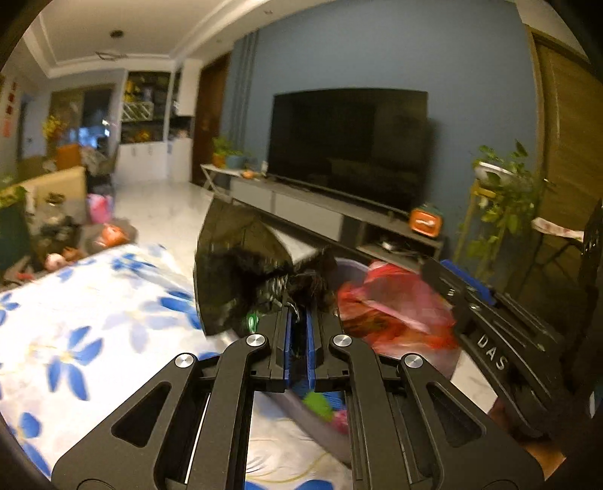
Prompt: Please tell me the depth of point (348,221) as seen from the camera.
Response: 142.6 centimeters

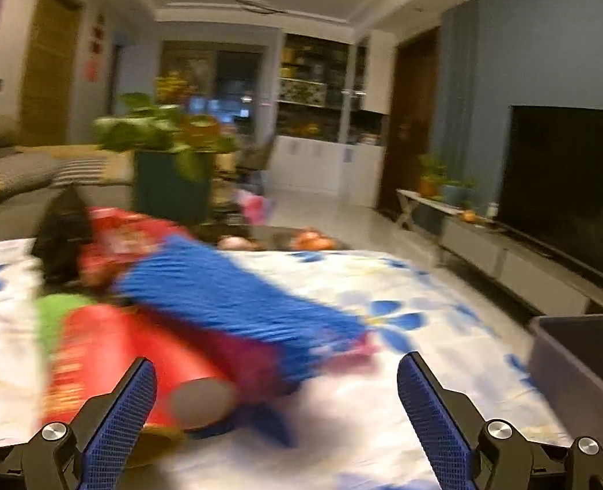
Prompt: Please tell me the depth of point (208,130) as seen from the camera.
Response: 63.5 centimeters

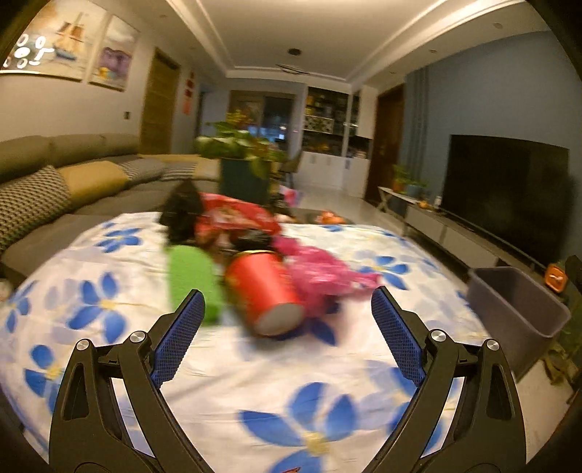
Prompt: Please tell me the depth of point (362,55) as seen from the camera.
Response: 269.8 centimeters

